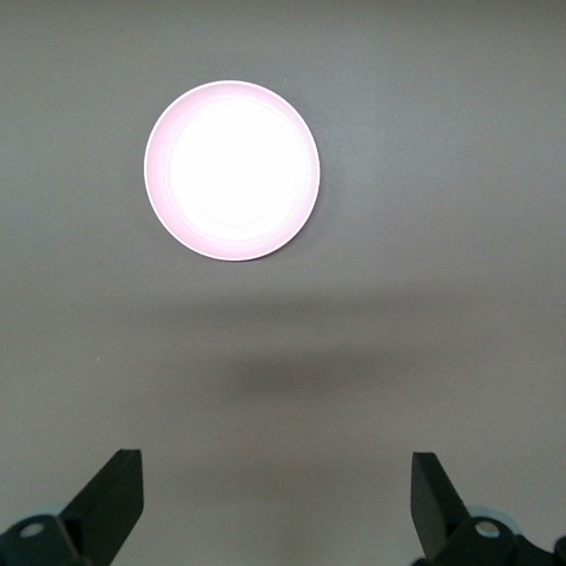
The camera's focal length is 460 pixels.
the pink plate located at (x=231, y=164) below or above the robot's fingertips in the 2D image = Above.
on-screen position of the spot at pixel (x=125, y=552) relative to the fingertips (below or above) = Below.
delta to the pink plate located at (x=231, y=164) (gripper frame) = Left 0.078 m; up 0.172 m; forward 0.379 m.
